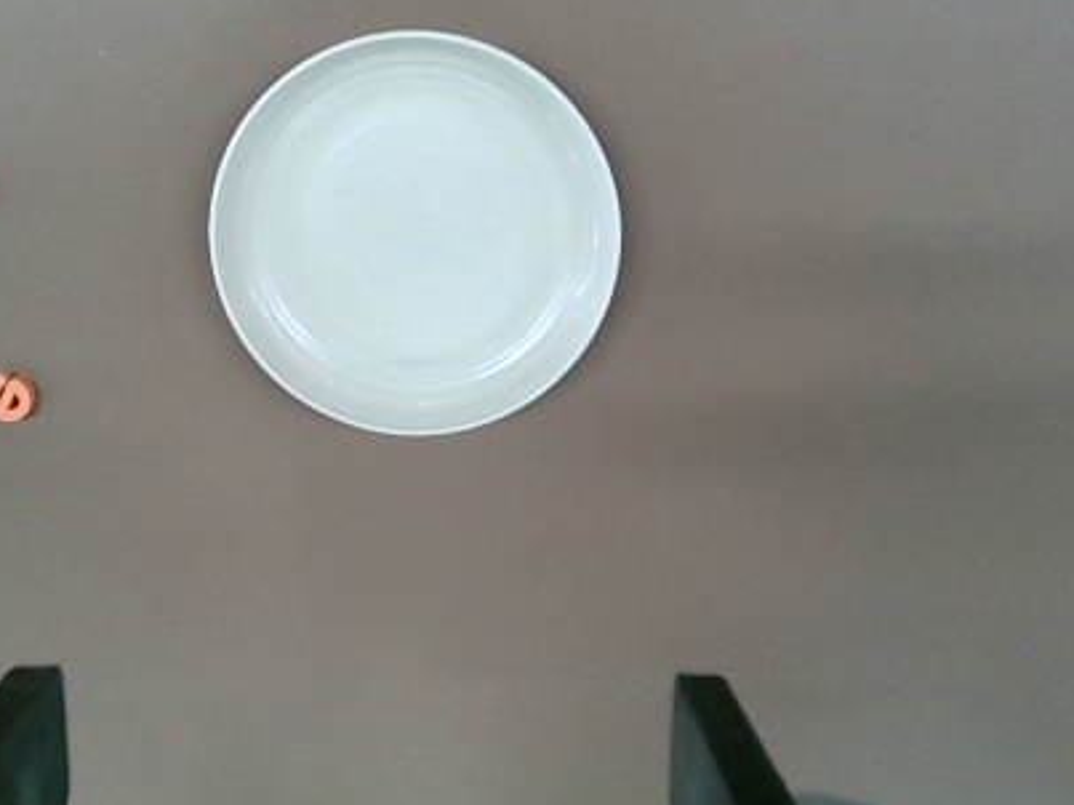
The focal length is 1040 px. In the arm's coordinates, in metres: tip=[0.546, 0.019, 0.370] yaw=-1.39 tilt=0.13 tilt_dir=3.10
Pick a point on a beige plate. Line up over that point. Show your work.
Beige plate: at (417, 230)
Going straight down, the gripper lands at: (438, 264)
Gap right in the picture ≈ -0.010 m
Gap up in the picture ≈ 0.017 m
Picture right, in the arm's axes = (cos(yaw), sin(yaw)) = (cos(-1.39), sin(-1.39)) = (0.180, -0.984)
Picture up, in the arm's axes = (-sin(yaw), cos(yaw)) = (0.984, 0.180)
Move = gap right * picture right + gap up * picture up = -0.010 * (0.180, -0.984) + 0.017 * (0.984, 0.180) = (0.015, 0.013) m
New position = tip + move = (0.546, 0.019) + (0.015, 0.013) = (0.561, 0.032) m
Distance to move = sqrt(0.015^2 + 0.013^2) = 0.01985 m
Lined up before moving (within 0.02 m)? 0.01985 < 0.02, so yes
